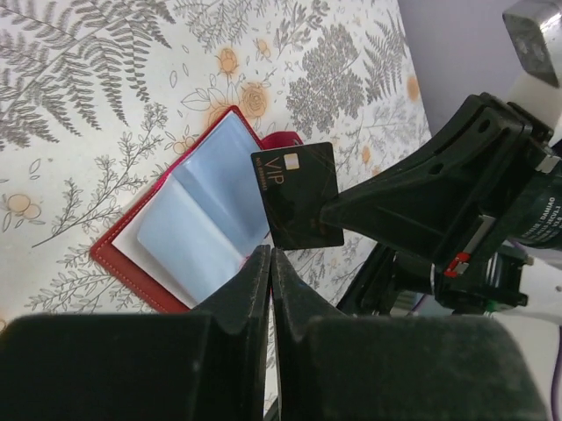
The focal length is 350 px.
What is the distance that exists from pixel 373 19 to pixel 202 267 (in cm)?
39.0

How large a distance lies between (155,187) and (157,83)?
0.238 ft

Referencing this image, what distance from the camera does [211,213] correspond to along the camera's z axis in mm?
261

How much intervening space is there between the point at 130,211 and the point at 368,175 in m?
0.31

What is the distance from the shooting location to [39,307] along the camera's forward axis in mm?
193

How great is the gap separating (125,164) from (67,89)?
0.05m

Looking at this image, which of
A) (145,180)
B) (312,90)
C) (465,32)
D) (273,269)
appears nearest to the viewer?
(273,269)

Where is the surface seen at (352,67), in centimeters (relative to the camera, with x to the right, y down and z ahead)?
(9.3, -17.3, 40.8)

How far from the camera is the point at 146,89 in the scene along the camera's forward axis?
0.23 metres

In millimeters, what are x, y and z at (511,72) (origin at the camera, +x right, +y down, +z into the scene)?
(349, -208, 500)

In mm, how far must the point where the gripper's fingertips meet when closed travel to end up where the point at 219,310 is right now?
72

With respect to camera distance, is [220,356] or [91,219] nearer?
[220,356]

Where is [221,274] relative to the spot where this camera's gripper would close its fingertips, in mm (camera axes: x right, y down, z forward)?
(-39, 29, 116)

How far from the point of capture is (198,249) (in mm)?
247

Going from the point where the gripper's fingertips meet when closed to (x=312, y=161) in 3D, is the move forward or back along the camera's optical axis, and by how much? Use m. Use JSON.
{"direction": "forward", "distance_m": 0.073}

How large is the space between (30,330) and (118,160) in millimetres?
209

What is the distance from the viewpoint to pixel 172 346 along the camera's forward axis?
3.2 centimetres

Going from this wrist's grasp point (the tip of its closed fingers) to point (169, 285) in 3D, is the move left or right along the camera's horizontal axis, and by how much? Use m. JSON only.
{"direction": "left", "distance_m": 0.070}

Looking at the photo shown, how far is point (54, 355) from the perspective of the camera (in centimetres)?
3.1

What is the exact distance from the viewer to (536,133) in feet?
0.59

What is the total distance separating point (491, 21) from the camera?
0.47 metres

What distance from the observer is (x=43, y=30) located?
0.19 meters

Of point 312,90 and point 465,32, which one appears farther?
point 465,32

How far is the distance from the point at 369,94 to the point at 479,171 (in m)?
0.28

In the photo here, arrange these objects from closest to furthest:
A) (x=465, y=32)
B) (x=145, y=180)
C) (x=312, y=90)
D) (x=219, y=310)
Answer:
(x=219, y=310), (x=145, y=180), (x=312, y=90), (x=465, y=32)

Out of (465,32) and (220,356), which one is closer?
(220,356)

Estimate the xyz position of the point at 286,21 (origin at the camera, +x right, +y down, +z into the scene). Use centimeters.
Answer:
(1.2, -18.4, 32.7)
